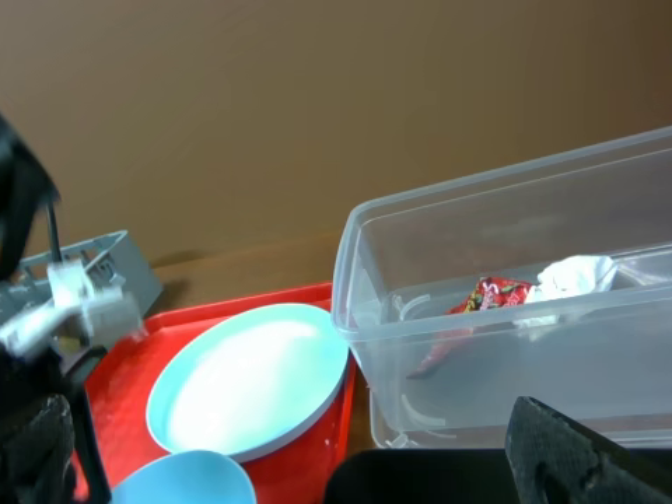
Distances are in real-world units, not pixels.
- how far away is the spot at column 139, row 74 from the spot at column 228, row 374
- 41.7cm
- Which has the lower depth value, the spot at column 139, row 74 or the spot at column 613, row 195?
- The spot at column 613, row 195
- What's farther from the viewpoint: the spot at column 154, row 399 or the spot at column 403, row 45?
- The spot at column 403, row 45
- Please compute the straight-line distance between the spot at column 613, row 195 and the spot at column 154, row 399.
- 41.3cm
- Is it the spot at column 178, row 240 or the spot at column 424, row 303 that's farther from the camera?
- The spot at column 178, row 240
- Let me know the depth of the spot at column 228, row 374.
- 41.4cm
- How far from the spot at column 424, row 303 is the spot at column 178, row 240?
- 43.4cm
